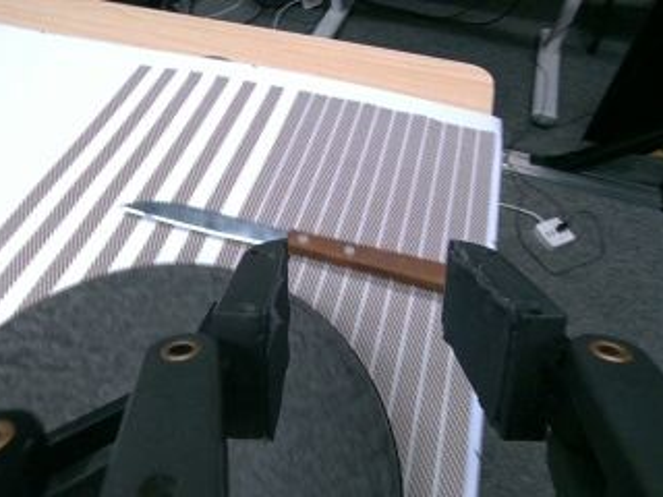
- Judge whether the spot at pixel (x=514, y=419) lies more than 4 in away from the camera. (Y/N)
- N
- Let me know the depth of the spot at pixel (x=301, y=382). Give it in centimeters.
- Roughly 20.7 cm
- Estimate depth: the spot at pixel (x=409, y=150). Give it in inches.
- Roughly 12.6 in
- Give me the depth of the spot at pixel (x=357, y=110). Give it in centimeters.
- Roughly 34.0 cm
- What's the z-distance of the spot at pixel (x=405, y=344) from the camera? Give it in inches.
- Roughly 9.3 in
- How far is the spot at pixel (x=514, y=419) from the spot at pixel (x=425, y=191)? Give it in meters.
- Roughly 0.234 m
